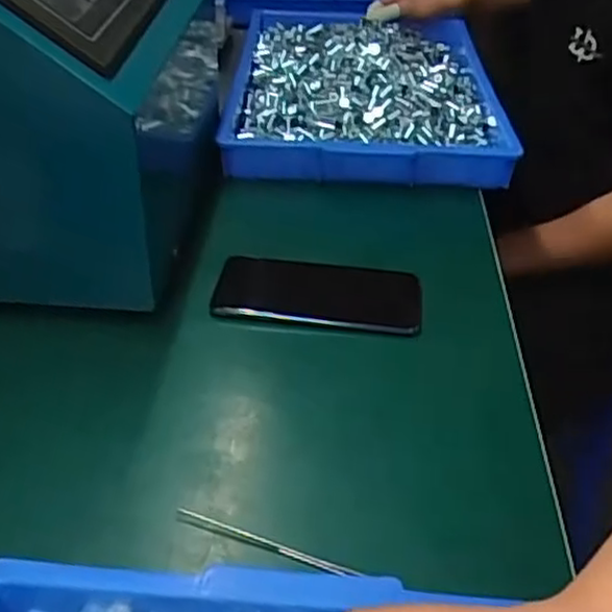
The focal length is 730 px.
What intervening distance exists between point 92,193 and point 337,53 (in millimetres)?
430

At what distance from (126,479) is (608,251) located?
570mm

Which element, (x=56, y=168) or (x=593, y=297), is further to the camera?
(x=593, y=297)

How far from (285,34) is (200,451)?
66.4 centimetres

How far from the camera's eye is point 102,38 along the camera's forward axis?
0.442 meters

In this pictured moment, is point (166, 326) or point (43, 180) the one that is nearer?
point (43, 180)

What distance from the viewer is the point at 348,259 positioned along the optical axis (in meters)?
0.606

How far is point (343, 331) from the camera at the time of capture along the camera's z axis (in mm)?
534

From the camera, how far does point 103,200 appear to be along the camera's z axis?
466 millimetres

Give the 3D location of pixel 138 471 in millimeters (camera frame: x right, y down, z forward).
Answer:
(-98, 97, 431)

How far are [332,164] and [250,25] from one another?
40.0 centimetres

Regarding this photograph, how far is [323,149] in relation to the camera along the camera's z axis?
26.78 inches

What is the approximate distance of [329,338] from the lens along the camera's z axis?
532 millimetres

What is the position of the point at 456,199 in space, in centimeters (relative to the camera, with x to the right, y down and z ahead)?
(14.5, -10.2, 70.2)

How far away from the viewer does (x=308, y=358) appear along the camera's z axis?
0.526 metres

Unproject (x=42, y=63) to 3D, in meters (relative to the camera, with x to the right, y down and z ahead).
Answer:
(-0.151, -0.139, 0.415)

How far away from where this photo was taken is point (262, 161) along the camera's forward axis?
2.272 feet

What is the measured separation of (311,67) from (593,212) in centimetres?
33.9

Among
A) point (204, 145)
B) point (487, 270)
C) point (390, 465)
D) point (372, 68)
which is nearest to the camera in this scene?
point (390, 465)

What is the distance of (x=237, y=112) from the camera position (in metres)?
0.781

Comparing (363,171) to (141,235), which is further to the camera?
(363,171)

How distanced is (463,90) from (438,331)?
37.5cm

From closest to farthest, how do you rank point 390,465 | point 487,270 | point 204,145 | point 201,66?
1. point 390,465
2. point 487,270
3. point 204,145
4. point 201,66
